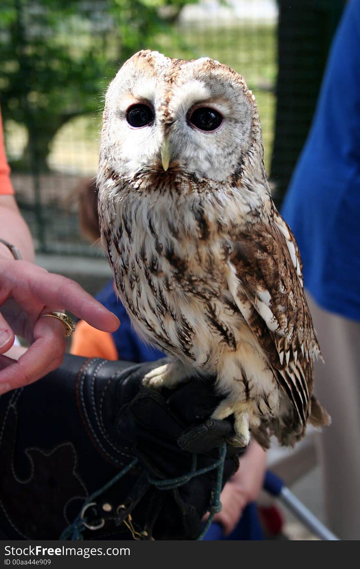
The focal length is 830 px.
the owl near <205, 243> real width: 0.154 m.
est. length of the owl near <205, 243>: 0.360 m.
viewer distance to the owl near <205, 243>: 0.718 m.
